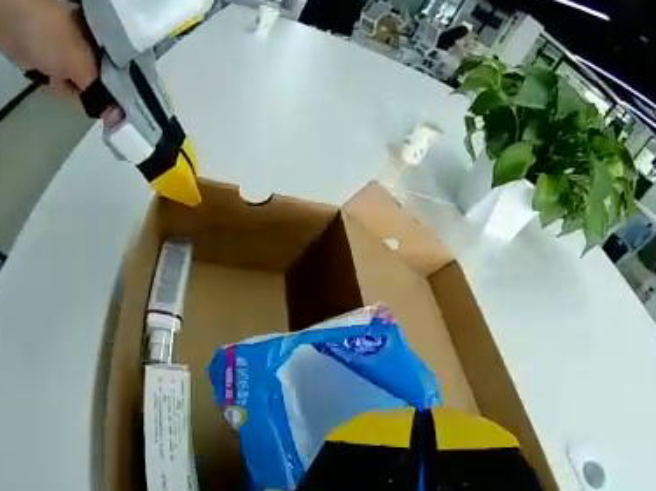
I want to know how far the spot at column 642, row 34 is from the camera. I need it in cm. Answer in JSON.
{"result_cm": 277.1}
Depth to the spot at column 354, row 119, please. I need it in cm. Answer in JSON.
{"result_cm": 73.8}
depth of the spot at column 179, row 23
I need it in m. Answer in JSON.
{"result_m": 0.179}
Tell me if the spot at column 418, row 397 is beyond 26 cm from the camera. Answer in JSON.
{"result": false}
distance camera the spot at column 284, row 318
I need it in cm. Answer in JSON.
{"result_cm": 32.2}
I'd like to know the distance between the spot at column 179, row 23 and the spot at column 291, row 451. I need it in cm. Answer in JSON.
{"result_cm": 22.3}
